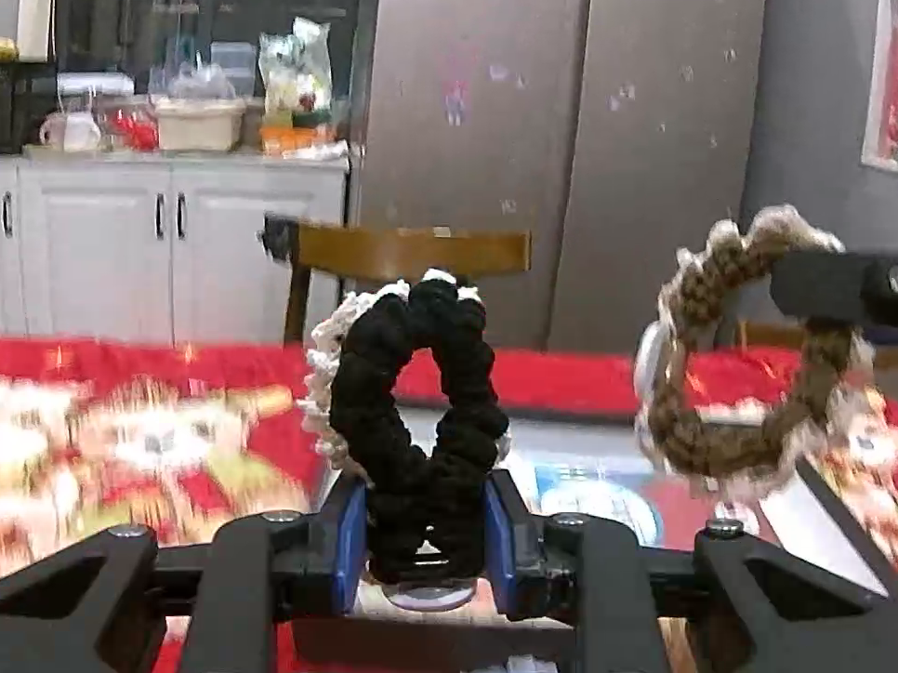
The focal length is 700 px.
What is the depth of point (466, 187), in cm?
145.0
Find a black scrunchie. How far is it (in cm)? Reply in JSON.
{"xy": [418, 492], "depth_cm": 13.4}
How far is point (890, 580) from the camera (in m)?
0.301
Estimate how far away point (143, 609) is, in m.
0.083
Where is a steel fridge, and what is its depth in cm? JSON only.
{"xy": [558, 43], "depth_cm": 137.5}
